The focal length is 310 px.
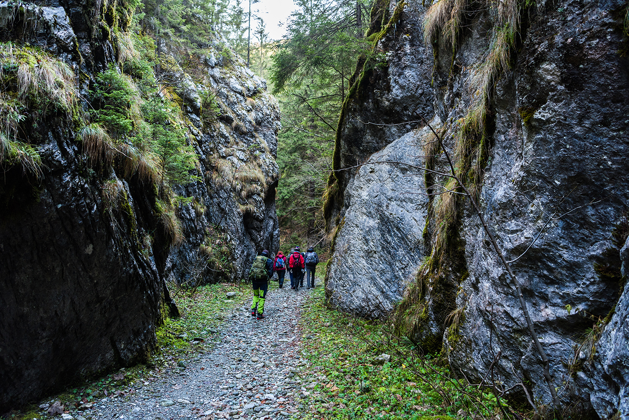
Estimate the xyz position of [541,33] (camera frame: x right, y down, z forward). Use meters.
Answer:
(2.62, -2.03, 3.59)

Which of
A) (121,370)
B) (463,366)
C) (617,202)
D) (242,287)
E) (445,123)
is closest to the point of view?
(617,202)

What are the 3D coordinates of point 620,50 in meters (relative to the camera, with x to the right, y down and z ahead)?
(2.88, -1.50, 2.93)

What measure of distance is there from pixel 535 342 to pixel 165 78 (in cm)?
1694

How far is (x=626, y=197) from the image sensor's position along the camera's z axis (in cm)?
293

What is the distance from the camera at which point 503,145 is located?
4.20 metres

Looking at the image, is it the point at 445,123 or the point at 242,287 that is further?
the point at 242,287

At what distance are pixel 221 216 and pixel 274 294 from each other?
5292 mm

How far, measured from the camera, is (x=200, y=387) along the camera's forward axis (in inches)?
217

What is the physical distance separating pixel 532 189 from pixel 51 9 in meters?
8.01

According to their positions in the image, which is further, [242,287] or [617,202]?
[242,287]

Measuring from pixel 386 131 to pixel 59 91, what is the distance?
8.47 metres

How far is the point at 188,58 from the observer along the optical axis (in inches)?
781

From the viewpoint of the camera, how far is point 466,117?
5.27 meters

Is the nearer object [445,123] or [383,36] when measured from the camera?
[445,123]

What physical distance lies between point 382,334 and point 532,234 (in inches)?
177

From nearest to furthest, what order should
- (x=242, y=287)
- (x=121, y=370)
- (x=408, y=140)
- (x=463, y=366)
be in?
(x=463, y=366) < (x=121, y=370) < (x=408, y=140) < (x=242, y=287)

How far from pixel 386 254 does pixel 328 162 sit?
944 centimetres

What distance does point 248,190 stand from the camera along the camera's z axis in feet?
63.2

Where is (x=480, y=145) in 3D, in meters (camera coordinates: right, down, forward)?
(2.44, -0.95, 4.57)

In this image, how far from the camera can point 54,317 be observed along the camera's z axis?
459cm

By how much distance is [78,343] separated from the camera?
4965 millimetres

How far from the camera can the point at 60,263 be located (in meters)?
4.62
